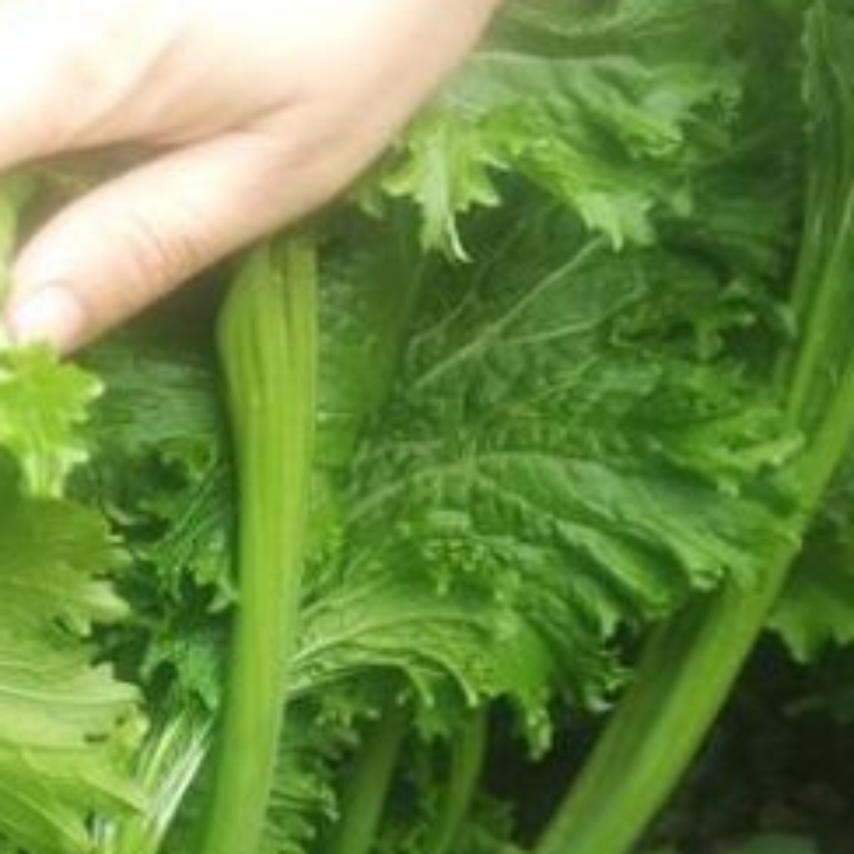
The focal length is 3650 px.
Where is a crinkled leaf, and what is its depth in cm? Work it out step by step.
Location: (544, 474)
Edge pixels: (309, 687), (719, 274)
Size in pixels = sqrt((719 - 309)^2 + (687 - 274)^2) = 582 px
Actual size: about 12.0 cm
Distance from the camera = focal length * actual size / size in pixels = 3650 * 12.0 / 582 = 75.3 cm
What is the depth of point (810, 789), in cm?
92.6
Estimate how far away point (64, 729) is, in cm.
69.2
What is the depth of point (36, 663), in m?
0.688
